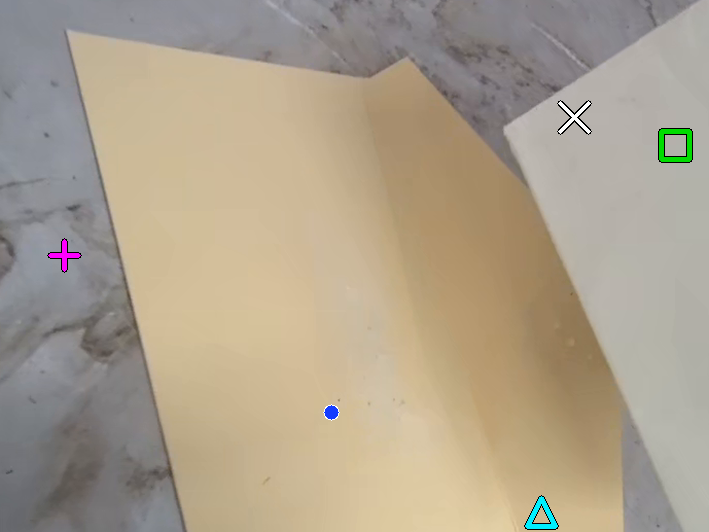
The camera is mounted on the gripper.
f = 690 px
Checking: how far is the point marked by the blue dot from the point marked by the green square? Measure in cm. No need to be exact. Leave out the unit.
11

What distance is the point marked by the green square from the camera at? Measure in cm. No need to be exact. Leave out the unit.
17

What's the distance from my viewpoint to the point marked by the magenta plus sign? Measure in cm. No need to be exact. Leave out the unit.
18

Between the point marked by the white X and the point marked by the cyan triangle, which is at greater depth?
point marked by the cyan triangle

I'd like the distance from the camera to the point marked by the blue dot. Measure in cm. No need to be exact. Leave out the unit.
20

